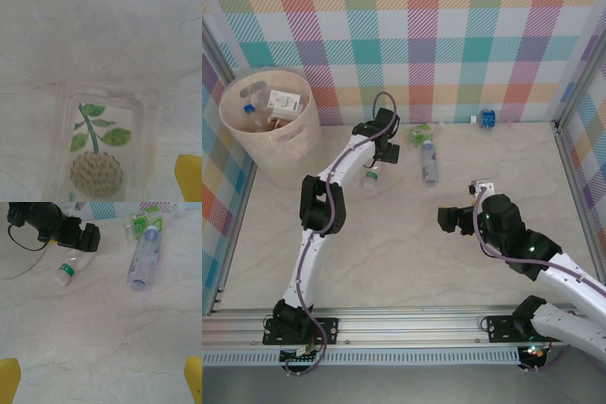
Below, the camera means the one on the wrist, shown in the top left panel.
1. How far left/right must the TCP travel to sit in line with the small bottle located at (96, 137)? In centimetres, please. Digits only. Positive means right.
0.5
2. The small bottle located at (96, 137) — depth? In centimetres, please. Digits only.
8.2
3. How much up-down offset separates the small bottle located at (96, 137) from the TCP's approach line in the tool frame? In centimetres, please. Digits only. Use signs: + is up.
2.0
